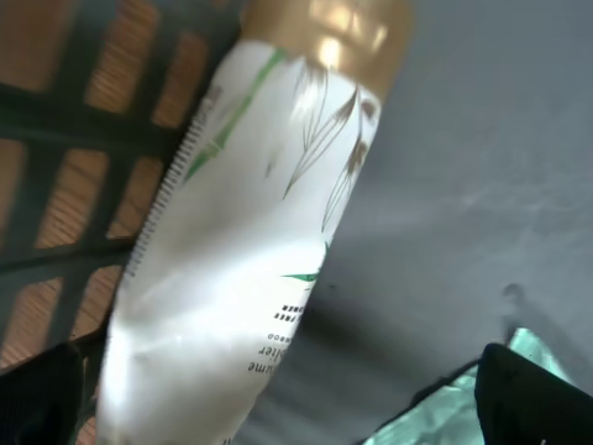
(1) After a 1.4 cm push forward along its pointing axis, is the end effector still shy of the pale green plastic packet?
a. No b. Yes
Solution: b
(2) The pale green plastic packet, left or right of the fingertips, and how much?
a. 5.9 cm right b. 5.9 cm left
Solution: a
